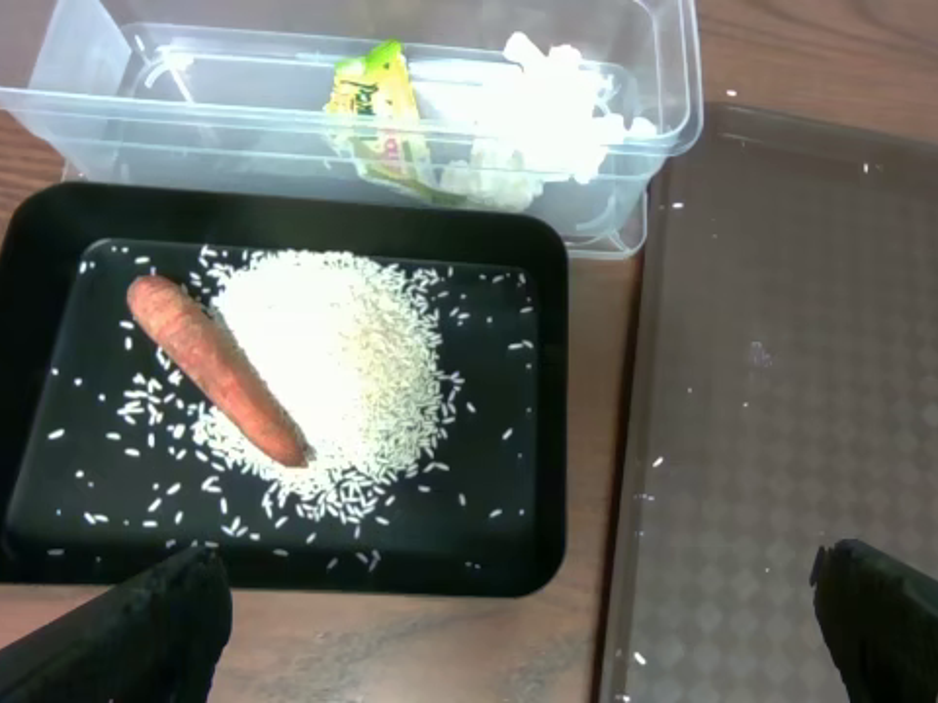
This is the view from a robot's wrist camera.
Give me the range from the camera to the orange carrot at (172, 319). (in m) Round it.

0.31 meters

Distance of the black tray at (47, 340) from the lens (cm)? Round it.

32 centimeters

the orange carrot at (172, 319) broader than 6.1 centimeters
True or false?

false

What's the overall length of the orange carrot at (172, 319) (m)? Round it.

0.12 meters

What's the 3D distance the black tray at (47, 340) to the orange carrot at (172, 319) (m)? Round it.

0.07 meters

